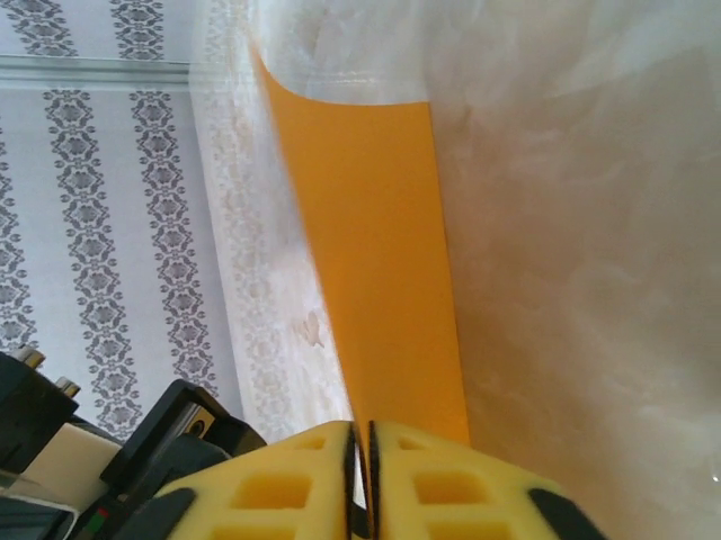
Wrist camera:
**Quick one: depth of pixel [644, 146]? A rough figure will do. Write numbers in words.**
Four inches

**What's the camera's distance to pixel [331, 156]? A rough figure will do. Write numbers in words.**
Five inches

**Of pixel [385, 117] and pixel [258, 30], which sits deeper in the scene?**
Pixel [258, 30]

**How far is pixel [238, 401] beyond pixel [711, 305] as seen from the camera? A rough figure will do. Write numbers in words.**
Thirty inches

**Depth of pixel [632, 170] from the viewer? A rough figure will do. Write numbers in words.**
Four inches

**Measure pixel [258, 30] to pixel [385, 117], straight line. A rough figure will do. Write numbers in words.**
Ten inches

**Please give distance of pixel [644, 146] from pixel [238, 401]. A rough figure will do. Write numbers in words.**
Thirty-four inches

